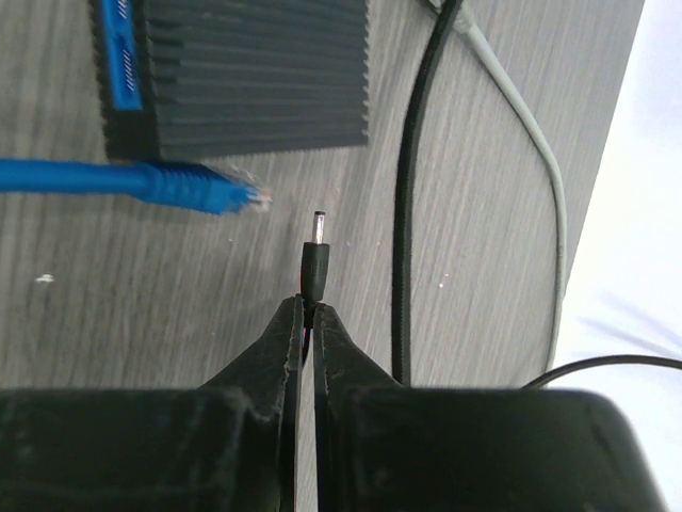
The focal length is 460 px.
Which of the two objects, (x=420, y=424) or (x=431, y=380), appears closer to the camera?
(x=420, y=424)

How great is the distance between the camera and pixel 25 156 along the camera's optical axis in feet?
0.314

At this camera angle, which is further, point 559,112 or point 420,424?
point 559,112

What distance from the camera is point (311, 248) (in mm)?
138

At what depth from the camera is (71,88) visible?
0.099 meters

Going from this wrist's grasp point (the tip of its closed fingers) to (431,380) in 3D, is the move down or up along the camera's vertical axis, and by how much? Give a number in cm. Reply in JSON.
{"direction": "down", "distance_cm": 5.3}

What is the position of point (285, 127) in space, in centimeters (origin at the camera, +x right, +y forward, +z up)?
(-1.4, 11.7, 3.3)

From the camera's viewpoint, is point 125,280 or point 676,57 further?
point 676,57

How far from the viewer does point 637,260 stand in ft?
1.319

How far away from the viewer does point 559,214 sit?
355 mm

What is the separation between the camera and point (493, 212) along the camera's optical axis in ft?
0.899

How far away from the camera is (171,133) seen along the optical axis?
9.5cm

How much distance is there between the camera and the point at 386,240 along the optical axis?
20.1 centimetres

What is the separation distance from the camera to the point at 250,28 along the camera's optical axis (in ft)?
0.338

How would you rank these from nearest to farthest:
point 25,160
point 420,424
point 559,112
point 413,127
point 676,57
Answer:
point 420,424
point 25,160
point 413,127
point 559,112
point 676,57

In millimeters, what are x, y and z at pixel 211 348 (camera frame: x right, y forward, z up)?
(-41, 144, -29)

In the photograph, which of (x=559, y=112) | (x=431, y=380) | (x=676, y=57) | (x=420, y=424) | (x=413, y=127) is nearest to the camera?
(x=420, y=424)

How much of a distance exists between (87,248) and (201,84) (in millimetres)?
49

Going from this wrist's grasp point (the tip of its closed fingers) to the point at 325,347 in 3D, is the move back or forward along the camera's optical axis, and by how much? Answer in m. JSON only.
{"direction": "back", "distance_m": 0.049}

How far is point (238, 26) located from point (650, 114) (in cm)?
42.7

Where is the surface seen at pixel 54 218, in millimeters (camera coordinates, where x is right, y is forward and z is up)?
(-66, 102, 9)

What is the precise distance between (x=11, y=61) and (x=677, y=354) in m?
0.461

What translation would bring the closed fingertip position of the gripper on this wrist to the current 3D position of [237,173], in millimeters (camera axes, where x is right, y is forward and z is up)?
(-21, -12, 42)

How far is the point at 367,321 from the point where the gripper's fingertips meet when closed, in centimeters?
5.9

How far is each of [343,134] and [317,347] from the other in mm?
64

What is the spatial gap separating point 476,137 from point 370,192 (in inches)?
3.45
